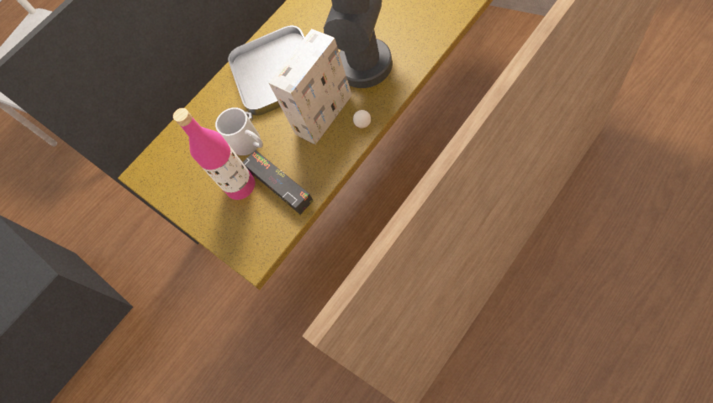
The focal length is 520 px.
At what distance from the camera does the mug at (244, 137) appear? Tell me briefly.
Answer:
4.0 ft from the camera.
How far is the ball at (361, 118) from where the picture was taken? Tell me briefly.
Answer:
Maybe 4.0 ft.
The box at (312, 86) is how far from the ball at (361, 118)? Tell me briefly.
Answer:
0.5 ft or so.
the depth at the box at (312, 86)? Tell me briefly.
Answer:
Roughly 3.7 ft from the viewpoint.
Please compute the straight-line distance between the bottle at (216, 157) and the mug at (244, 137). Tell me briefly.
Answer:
Best guess: 0.6 ft.
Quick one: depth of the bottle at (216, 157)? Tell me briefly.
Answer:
About 3.5 ft.
